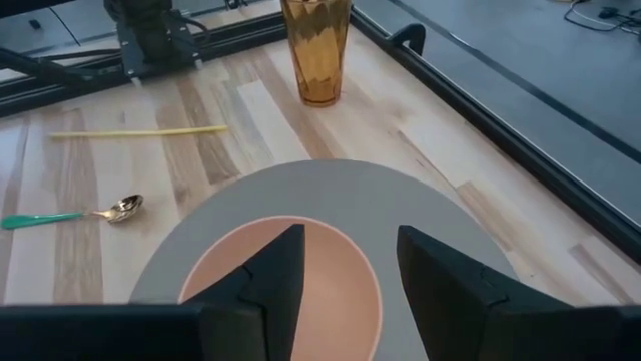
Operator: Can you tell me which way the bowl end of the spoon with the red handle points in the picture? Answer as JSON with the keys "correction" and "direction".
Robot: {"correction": "The spoon's handle is green, not red.", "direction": "right"}
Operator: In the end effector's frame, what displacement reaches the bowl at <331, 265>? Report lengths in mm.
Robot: 3 mm left; 122 mm down; 159 mm forward
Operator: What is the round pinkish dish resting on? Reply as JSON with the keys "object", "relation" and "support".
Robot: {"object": "round pinkish dish", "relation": "on", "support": "round grey mat"}
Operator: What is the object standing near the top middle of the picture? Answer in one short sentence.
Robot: It is a translucent amber drinking cup.
